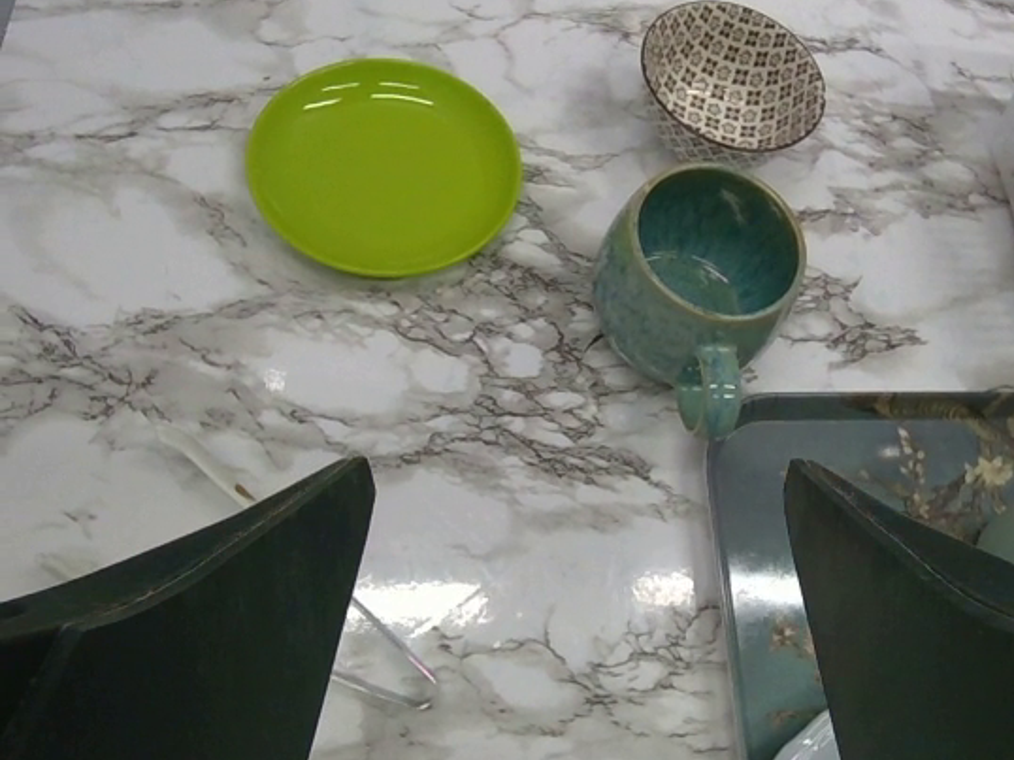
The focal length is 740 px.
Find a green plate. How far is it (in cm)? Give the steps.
Pixel: (383, 166)
Edge pixels: (247, 167), (521, 167)
Apparent size = 521 − 247 = 274 px
Real size ≈ 15.0 cm
Distance from the camera = focal length × real size ÷ apparent size = 740 × 15.0 ÷ 274 = 40.5 cm
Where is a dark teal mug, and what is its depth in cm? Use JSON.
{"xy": [702, 257], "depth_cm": 43.4}
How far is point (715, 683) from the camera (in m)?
0.363
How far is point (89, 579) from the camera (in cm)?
8.8
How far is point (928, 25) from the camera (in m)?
0.595
